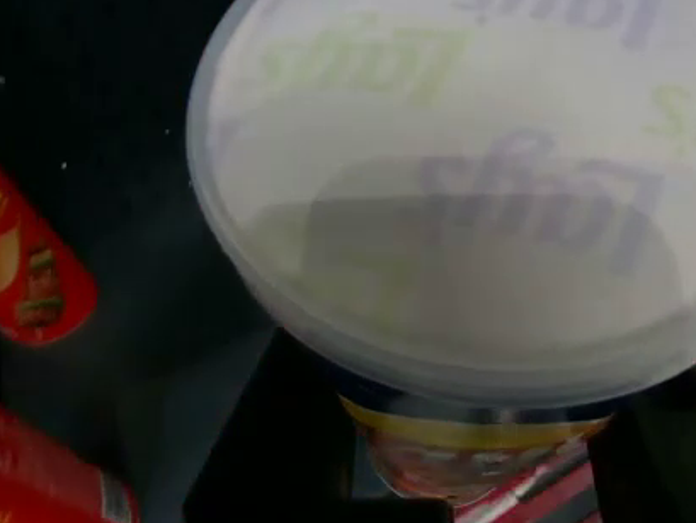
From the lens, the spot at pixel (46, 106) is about 39.2 cm away.
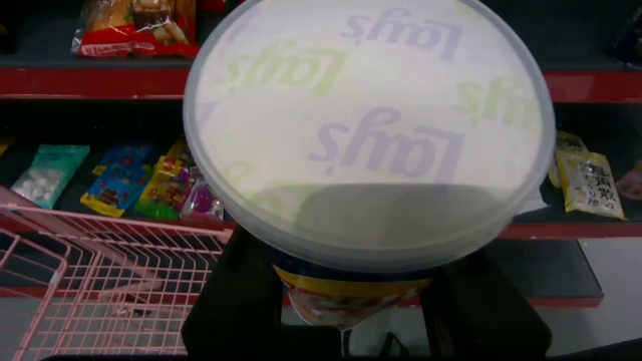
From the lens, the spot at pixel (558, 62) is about 44.9 cm away.
